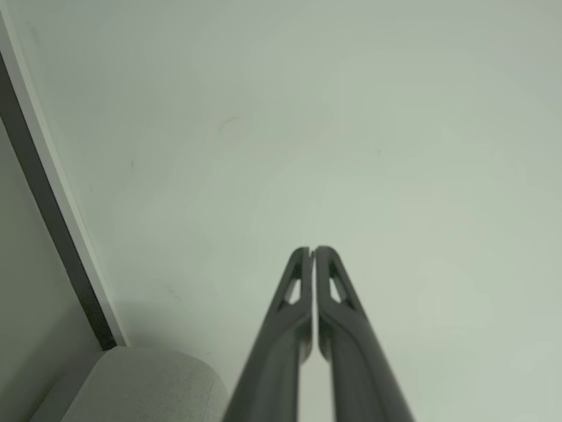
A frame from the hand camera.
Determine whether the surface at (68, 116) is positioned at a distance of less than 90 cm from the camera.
Yes.
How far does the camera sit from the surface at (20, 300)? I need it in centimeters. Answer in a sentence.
From where the picture was taken, the surface at (20, 300) is about 62.8 cm away.
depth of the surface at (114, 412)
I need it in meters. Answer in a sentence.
The distance between the lens and the surface at (114, 412) is 0.568 m.
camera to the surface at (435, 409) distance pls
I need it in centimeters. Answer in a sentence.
The estimated depth of the surface at (435, 409) from the camera is 89.2 cm.
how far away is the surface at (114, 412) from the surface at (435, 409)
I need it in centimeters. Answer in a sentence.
A string stretched from the surface at (435, 409) to the surface at (114, 412) would measure 80.7 cm.
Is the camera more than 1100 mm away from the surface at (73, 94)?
No.
